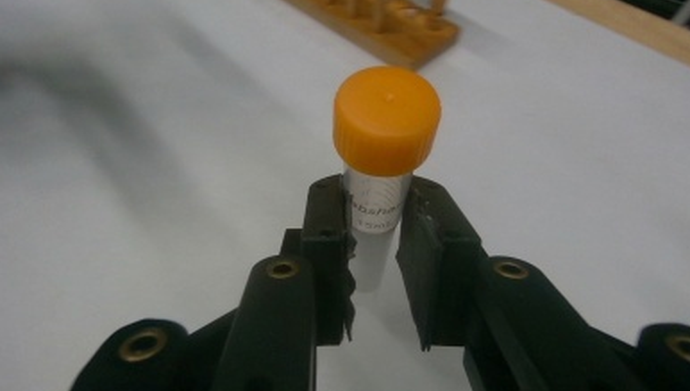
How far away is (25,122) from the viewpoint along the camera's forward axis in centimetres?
27.3

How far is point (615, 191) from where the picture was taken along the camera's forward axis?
25.2 centimetres

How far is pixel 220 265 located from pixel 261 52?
191 mm

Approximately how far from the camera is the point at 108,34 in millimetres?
332

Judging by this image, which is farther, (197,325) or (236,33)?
(236,33)

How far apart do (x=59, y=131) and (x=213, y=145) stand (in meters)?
0.114

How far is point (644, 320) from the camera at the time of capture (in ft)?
0.677

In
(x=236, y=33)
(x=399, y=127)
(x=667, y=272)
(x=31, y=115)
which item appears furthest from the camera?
(x=236, y=33)

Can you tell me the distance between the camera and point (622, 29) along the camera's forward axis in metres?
0.387

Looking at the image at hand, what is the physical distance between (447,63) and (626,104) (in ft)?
0.451

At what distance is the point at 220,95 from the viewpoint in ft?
0.960

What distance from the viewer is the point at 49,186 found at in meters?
0.243

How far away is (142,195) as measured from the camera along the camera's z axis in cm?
24.1

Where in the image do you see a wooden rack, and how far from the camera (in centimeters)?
(360, 11), 33.3 centimeters

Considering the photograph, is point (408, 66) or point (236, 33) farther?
point (236, 33)

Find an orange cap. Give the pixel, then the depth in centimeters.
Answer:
[387, 120], 6.2 centimeters

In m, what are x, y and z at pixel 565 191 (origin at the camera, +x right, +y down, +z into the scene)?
(0.141, -0.002, 0.251)

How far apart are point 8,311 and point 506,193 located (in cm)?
29.2

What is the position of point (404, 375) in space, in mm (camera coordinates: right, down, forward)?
(29, 87, 189)
